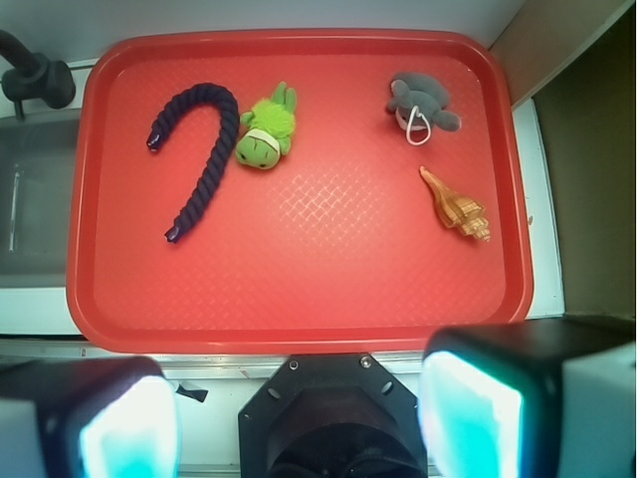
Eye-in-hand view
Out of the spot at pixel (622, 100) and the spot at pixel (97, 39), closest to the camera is the spot at pixel (622, 100).
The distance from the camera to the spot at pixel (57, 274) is 0.290m.
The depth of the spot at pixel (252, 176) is 0.301m.
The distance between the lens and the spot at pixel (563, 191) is 0.299m.
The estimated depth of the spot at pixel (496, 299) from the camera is 0.296m.
